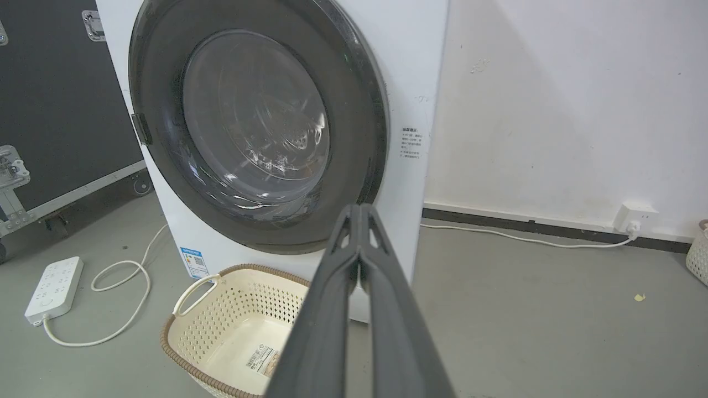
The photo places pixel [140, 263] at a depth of 856 millimeters.
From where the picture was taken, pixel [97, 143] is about 1003 millimeters away.
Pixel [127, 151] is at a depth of 1127 millimeters.
